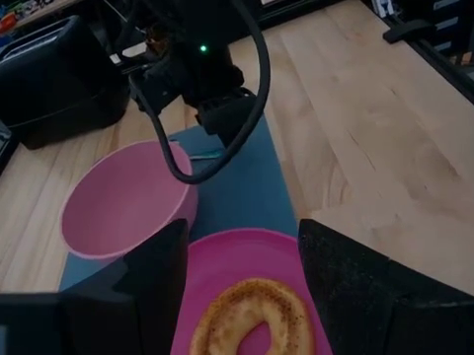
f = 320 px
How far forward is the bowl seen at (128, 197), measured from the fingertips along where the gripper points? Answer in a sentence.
The forward offset of the bowl seen at (128, 197) from the gripper's fingertips along the tool axis is 26.7 centimetres.
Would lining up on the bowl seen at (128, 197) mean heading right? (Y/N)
N
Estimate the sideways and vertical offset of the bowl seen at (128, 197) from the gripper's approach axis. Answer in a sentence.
To line the gripper up with the bowl seen at (128, 197) in its own frame, it should move 12.3 centimetres to the left and 9.9 centimetres down.
